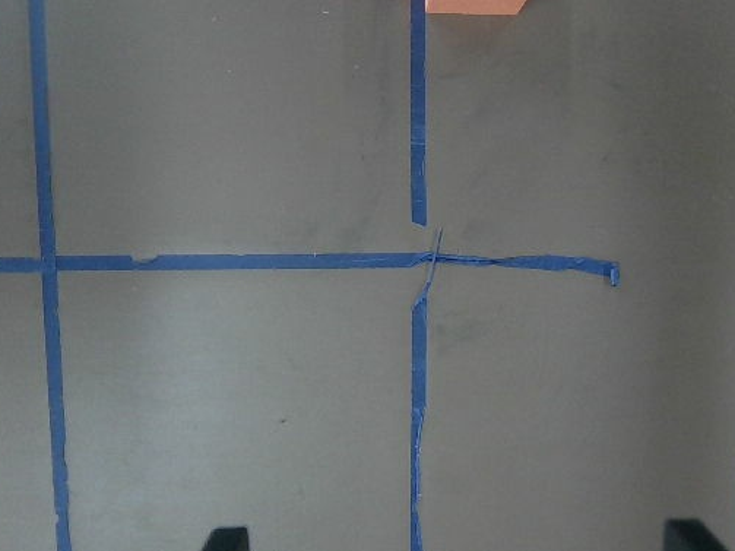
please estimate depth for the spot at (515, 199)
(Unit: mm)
Roughly 453 mm.
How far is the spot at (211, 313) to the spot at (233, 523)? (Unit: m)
Straight line: 0.150 m.
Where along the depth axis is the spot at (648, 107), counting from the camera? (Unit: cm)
Looks like 44.6 cm.
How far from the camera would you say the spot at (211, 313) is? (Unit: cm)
It's roughly 46.4 cm from the lens.
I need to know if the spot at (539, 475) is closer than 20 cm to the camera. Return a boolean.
false
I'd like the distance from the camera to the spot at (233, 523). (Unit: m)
Its depth is about 0.479 m.
